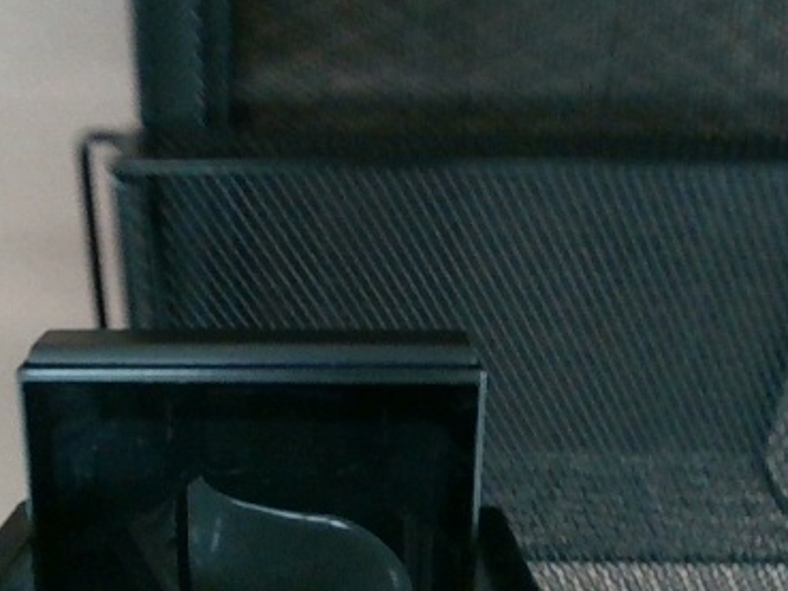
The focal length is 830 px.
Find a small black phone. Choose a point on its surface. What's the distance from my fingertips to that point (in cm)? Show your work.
Where the fingertips would meet: pixel (267, 534), depth ≈ 16.4 cm
Small black phone: pixel (250, 530), depth ≈ 13.9 cm
Forward = object depth − fingertip depth = 13.9 − 16.4 = -2.5 cm
Right of the fingertips ≈ -0.1 cm
Down from the fingertips ≈ -1.0 cm
Straight-line distance = √(forward² + right² + down²) = √((-2.5)² + (-0.1)² + (-1.0)²) = 2.7 cm
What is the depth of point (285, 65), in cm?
30.7
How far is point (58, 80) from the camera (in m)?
0.312
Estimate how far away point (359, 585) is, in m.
0.140
